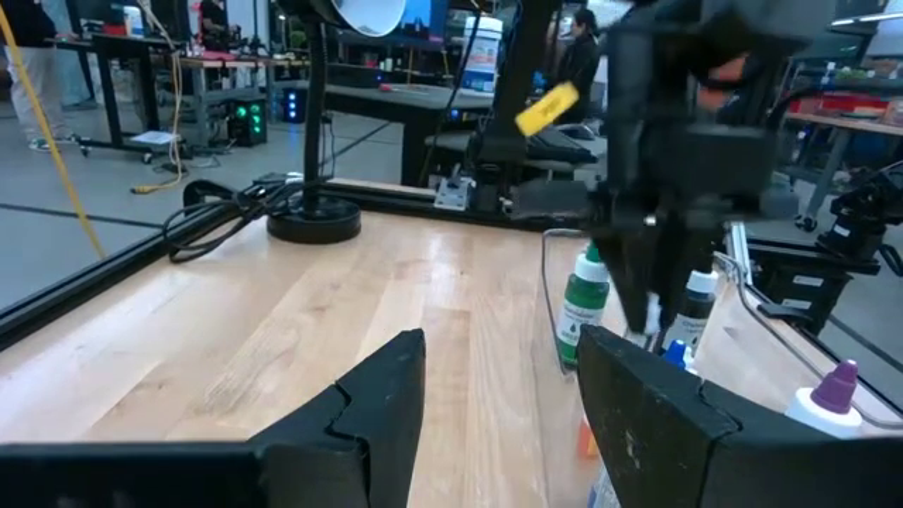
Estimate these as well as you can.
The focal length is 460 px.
Q1. Should the camera swing right or left to bring the green bottle near (587, 281) toward the centre of the view?
A1. Right

Q2. Holding the gripper still, which way must the green bottle near (587, 281) be shifted, left or right as the camera sees it, to end up at the gripper?
A2. Left

